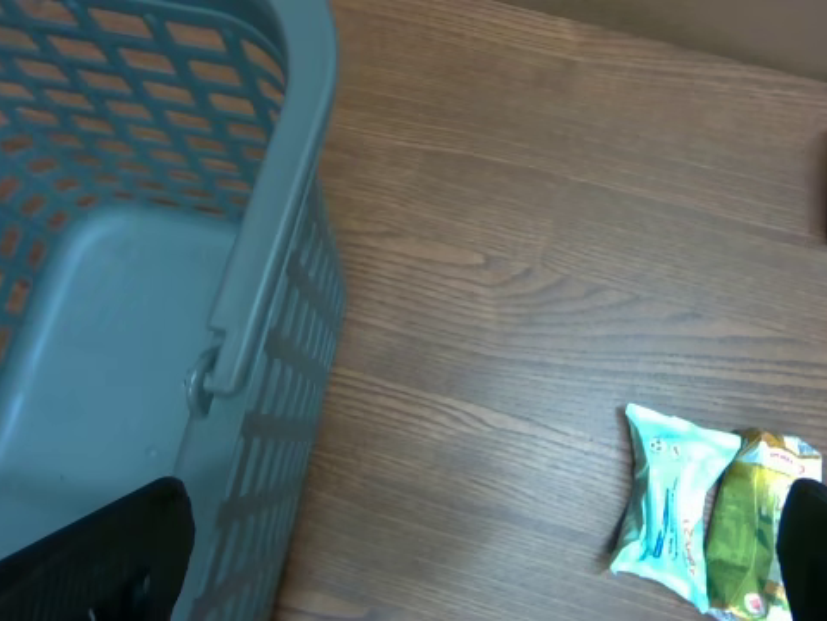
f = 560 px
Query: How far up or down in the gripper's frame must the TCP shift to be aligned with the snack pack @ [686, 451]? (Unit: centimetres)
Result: 20.3 down
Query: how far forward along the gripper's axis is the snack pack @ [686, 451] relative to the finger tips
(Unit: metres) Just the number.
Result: 0.258
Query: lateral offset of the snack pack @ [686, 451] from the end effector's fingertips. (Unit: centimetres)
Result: 15.6 to the right
